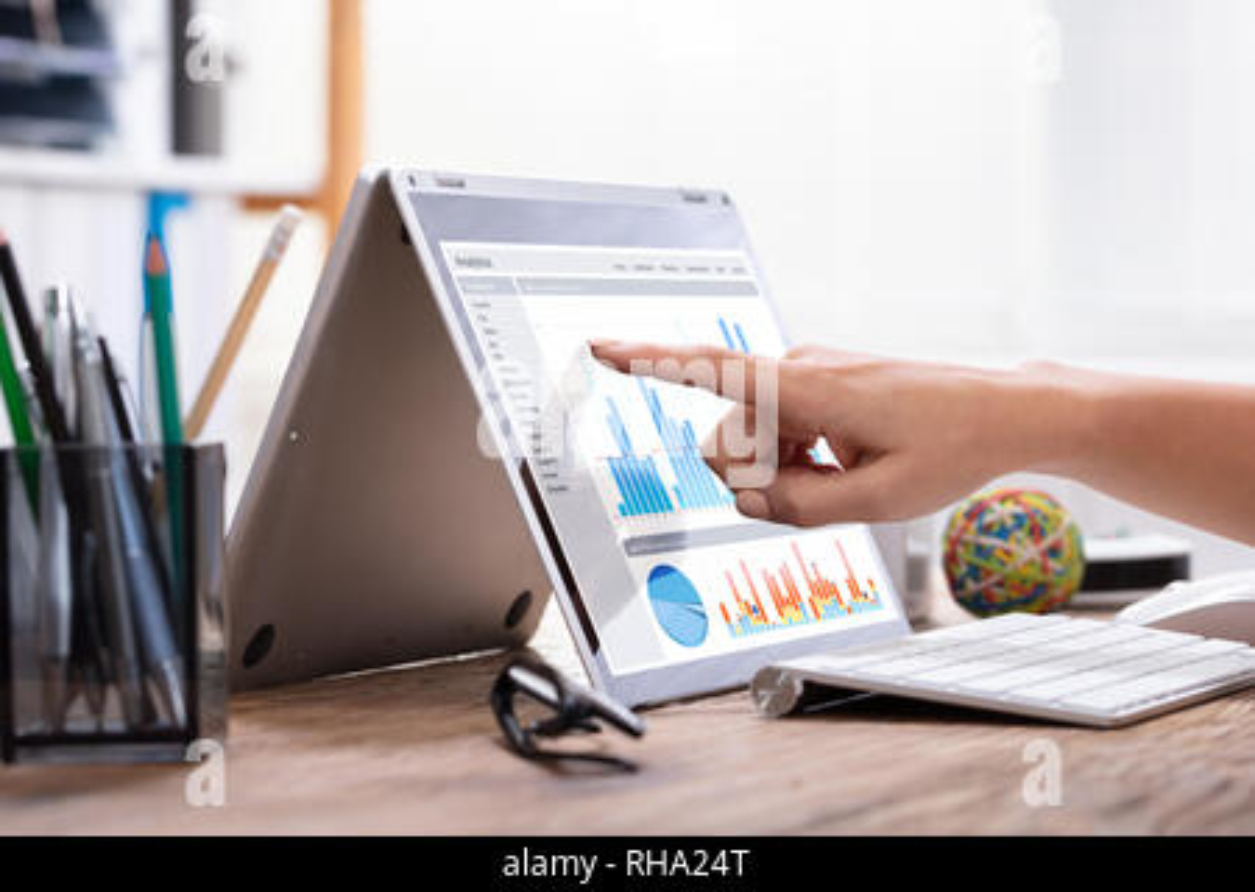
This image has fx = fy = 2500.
Query: depth from camera for the green pencil at (x=168, y=411)
(in millimeters) Just the number.
Result: 841
Query: Guess the length of the pen at (x=129, y=533). (in millimeters) Just the number.
Result: 136
Query: Before I do anything, I need to know how wide the pencil at (x=244, y=319) is. (in millimeters) Just the number.
Result: 6
Query: Would you mind estimating how wide the green pencil at (x=168, y=411) is? (in millimeters) Just the number.
Result: 8
Query: If you measured straight from the eyeglasses at (x=556, y=712) to the green pencil at (x=168, y=411) with a ruler, what would you get? (in millimeters) Just the number.
Result: 166
